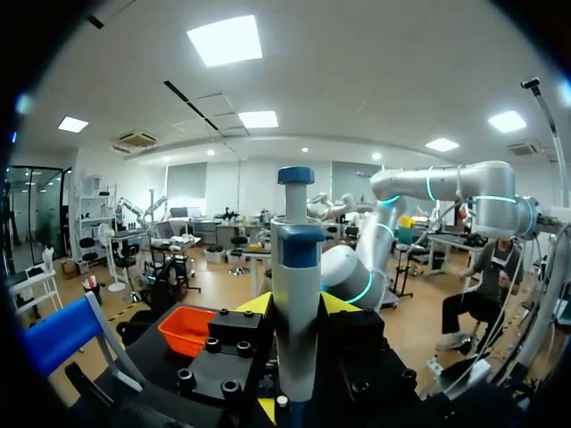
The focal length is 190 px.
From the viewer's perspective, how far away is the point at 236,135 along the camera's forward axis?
3.455 m

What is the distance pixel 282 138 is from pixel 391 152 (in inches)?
99.08

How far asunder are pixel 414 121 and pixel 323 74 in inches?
69.47

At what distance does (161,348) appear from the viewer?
37.3cm

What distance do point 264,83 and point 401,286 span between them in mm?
3373

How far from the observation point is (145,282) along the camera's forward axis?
6.671ft

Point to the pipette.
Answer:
(296, 304)

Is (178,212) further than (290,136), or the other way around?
(178,212)

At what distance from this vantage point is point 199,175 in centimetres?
470.8

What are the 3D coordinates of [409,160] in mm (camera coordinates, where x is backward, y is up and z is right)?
(-4156, 1646, 3006)

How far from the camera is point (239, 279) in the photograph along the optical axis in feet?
9.154

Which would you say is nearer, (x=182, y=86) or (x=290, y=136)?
(x=182, y=86)

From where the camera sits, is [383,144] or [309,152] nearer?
[383,144]

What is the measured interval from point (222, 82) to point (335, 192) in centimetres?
393.4

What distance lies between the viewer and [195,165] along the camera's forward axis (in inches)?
184.98

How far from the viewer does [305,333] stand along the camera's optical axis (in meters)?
0.086

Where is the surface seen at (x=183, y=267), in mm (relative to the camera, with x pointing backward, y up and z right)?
(-2421, -666, -1662)

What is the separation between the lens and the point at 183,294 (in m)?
2.071
